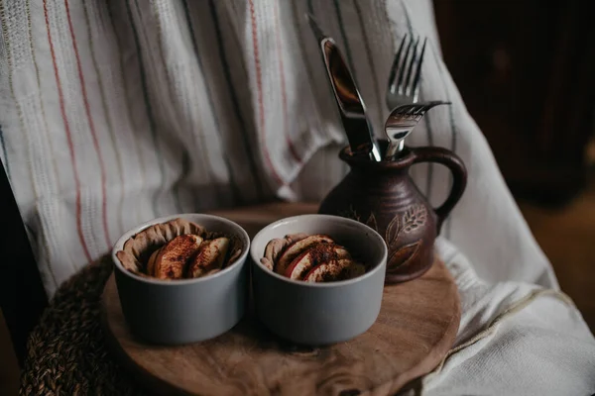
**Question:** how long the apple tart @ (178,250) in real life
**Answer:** 8.6 cm

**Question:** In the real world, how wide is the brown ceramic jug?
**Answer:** 10.4 cm

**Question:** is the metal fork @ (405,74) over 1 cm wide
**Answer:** yes

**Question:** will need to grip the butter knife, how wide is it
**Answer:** 1.7 cm

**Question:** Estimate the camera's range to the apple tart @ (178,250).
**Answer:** 51.8 cm

